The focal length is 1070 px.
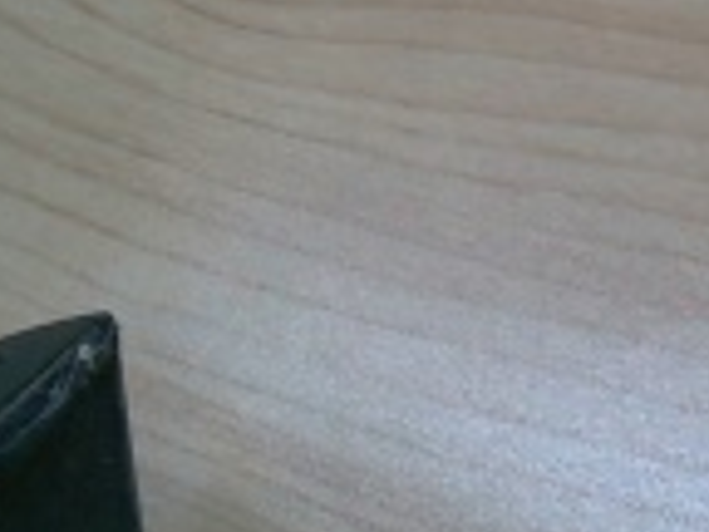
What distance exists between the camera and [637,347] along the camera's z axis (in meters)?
0.106

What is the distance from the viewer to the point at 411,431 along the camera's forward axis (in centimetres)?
10.7

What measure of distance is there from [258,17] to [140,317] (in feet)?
0.137

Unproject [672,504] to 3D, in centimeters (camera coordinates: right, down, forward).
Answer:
(3.0, 2.3, 9.8)

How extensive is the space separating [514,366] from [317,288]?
2.3 centimetres

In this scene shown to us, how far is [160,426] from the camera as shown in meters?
0.112

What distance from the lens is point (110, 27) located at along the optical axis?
14.1 centimetres

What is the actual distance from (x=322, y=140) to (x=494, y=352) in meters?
0.034

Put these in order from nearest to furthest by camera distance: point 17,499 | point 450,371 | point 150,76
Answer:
point 17,499
point 450,371
point 150,76

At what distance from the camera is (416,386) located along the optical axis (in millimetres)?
109

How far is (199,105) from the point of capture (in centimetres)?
13.2

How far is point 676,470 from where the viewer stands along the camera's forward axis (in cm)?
9.9

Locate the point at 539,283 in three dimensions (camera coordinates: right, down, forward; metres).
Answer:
(0.020, 0.002, 0.112)

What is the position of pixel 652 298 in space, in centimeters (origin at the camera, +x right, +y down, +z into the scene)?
(3.1, 0.3, 10.8)

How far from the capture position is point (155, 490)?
0.109m

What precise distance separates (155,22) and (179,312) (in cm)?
4.2

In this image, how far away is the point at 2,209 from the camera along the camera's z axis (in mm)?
130

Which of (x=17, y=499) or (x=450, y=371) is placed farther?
(x=450, y=371)

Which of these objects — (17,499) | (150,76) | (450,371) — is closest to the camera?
(17,499)

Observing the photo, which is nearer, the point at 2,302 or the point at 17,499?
the point at 17,499

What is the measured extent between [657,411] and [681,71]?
4.3 cm
